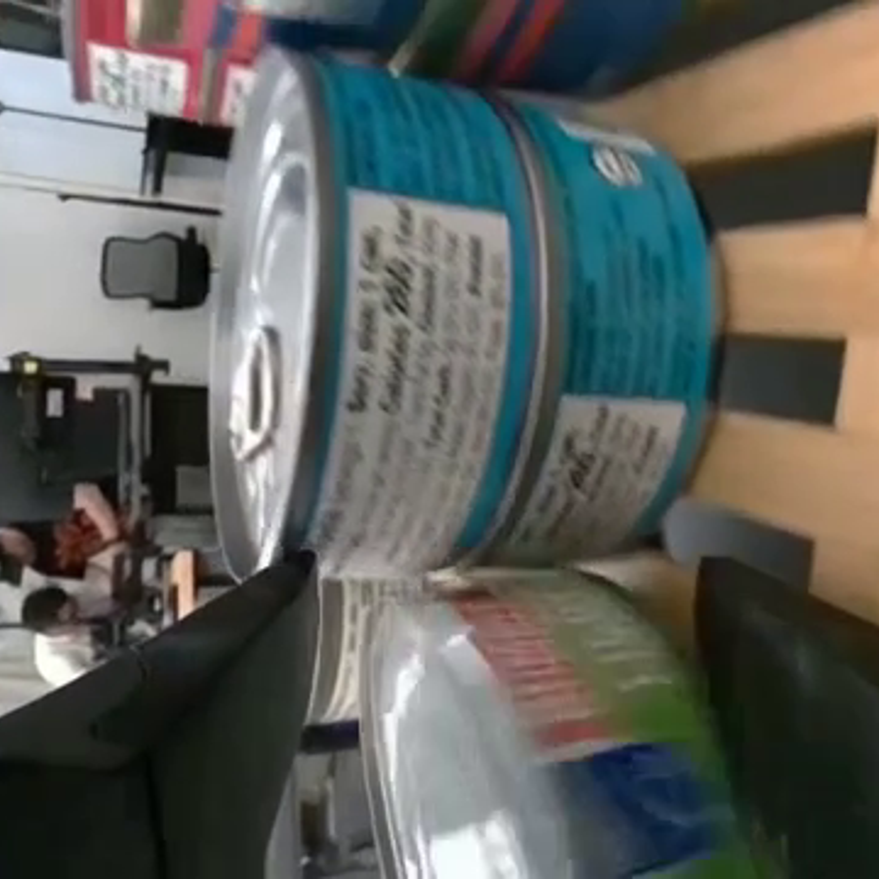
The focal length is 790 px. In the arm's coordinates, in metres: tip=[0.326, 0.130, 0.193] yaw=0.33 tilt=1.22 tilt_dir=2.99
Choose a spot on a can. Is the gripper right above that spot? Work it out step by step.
Can: at (467, 313)
Where the gripper would land: (586, 581)
Gap right in the image ≈ 0.006 m (measured parallel to the ground, though from here the point appears left of the landing spot)
Gap up in the image ≈ 0.036 m
Image right, in the arm's axes = (cos(yaw), sin(yaw)) = (cos(0.33), sin(0.33)) = (0.946, 0.324)
Image up, in the arm's axes = (-sin(yaw), cos(yaw)) = (-0.324, 0.946)
Move = gap right × image right + gap up × image up = 0.006 × (0.946, 0.324) + 0.036 × (-0.324, 0.946) = (-0.006, 0.036) m
Target = tip + move = (0.326, 0.130) + (-0.006, 0.036) = (0.320, 0.166) m
Length of the move = √((-0.006)² + 0.036²) = 0.036 m
Lined up (within 0.02 m)? 0.036 ≥ 0.02, so no
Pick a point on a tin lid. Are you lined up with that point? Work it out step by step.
Tin lid: at (272, 267)
Where the gripper would land: (586, 581)
Gap right in the image ≈ -0.024 m
Gap up in the image ≈ 0.050 m
Image right, in the arm's axes = (cos(yaw), sin(yaw)) = (cos(0.33), sin(0.33)) = (0.946, 0.324)
Image up, in the arm's axes = (-sin(yaw), cos(yaw)) = (-0.324, 0.946)
Move = gap right × image right + gap up × image up = -0.024 × (0.946, 0.324) + 0.050 × (-0.324, 0.946) = (-0.039, 0.040) m
Target = tip + move = (0.326, 0.130) + (-0.039, 0.040) = (0.287, 0.170) m
Length of the move = √((-0.039)² + 0.040²) = 0.056 m
Lined up (within 0.02 m)? 0.056 ≥ 0.02, so no
